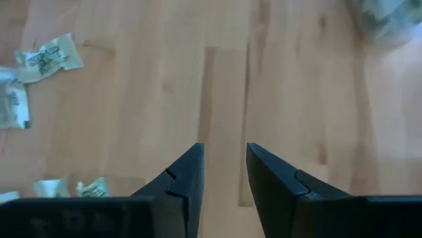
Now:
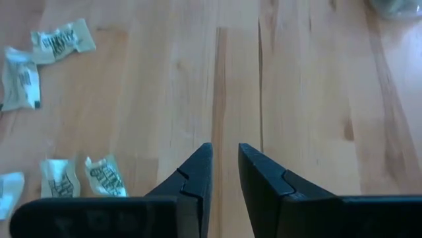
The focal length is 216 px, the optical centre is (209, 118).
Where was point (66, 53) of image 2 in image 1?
[53, 71]
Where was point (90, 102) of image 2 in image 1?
[79, 123]
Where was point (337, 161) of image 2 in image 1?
hidden
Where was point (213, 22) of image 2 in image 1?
[202, 41]
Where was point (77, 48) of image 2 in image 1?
[64, 66]
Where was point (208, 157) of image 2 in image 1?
on the gripper
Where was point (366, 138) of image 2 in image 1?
[338, 163]
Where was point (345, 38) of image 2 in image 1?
[330, 61]
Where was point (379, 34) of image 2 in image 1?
[363, 60]
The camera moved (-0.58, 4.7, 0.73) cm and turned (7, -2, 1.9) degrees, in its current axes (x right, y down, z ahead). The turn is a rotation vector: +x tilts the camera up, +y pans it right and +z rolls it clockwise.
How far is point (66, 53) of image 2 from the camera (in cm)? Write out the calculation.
Same point in image 1: (53, 71)
Lens distortion: small
Corrected for the turn = (53, 71) rotated by (-7, 2, -1.9) degrees = (66, 104)
Parallax in y = 104 − 53 = 51 px
Pixels from centre = 104 − 118 = -14 px
Depth = (focal length × move down − pixels from centre × move ahead) / parallax = (216 × 4.7 − (-14) × 0.73) / 51 = (1015.2 − (-10.22)) / 51 = 1025.42 / 51 = 20.1 cm
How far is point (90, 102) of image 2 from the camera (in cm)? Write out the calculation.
Same point in image 1: (79, 123)
Lens distortion: small
Corrected for the turn = (79, 123) rotated by (-7, 2, -1.9) degrees = (88, 153)
Parallax in y = 153 − 102 = 51 px
Pixels from centre = 153 − 118 = 35 px
Depth = (focal length × move down − pixels from centre × move ahead) / parallax = (216 × 4.7 − 35 × 0.73) / 51 = (1015.2 − 25.55) / 51 = 989.65 / 51 = 19.4 cm
